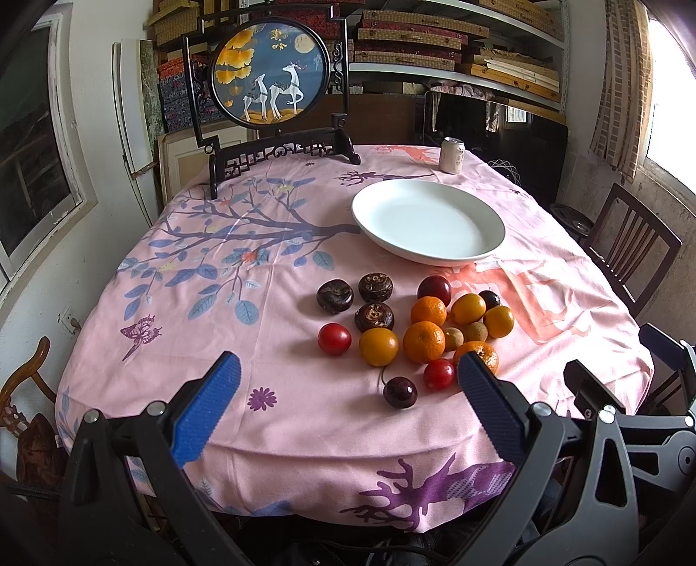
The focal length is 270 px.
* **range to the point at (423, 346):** 23 centimeters
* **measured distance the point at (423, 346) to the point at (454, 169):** 56 centimeters
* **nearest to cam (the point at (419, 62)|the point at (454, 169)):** The point at (454, 169)
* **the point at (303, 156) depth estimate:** 71 centimeters
